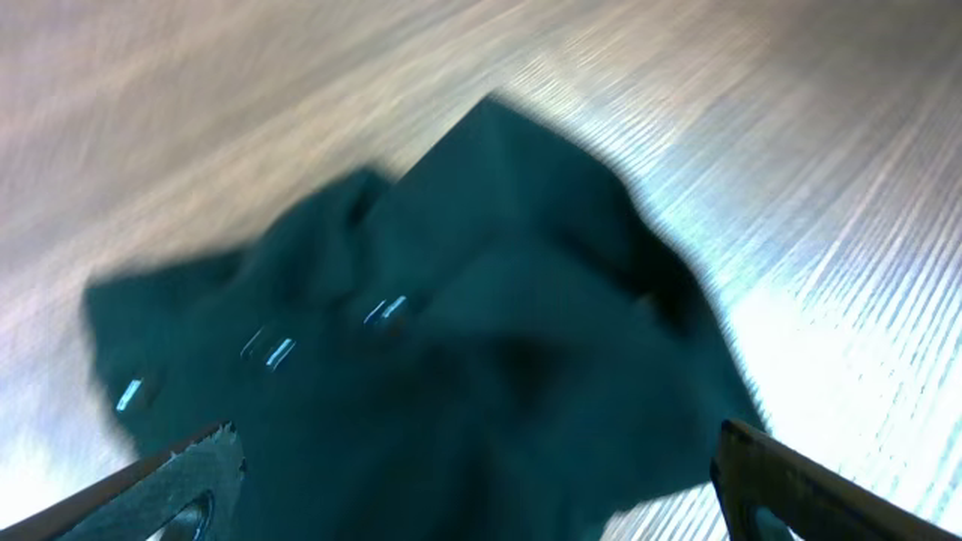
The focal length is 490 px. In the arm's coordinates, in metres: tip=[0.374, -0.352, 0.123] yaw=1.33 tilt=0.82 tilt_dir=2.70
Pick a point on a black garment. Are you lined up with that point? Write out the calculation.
Black garment: pixel (489, 415)
Spot straight below the gripper: (418, 443)
Gap right in the picture ≈ 0.032 m
Gap up in the picture ≈ 0.012 m
Picture right, in the arm's axes = (cos(yaw), sin(yaw)) = (cos(1.33), sin(1.33)) = (0.238, 0.971)
Picture up, in the arm's axes = (-sin(yaw), cos(yaw)) = (-0.971, 0.238)
Move = gap right × picture right + gap up × picture up = 0.032 × (0.238, 0.971) + 0.012 × (-0.971, 0.238) = (-0.004, 0.034) m
Target = tip + move = (0.374, -0.352) + (-0.004, 0.034) = (0.370, -0.318) m
Length of the move = √((-0.004)² + 0.034²) = 0.034 m
Lined up (within 0.02 m)? 0.034 ≥ 0.02, so no
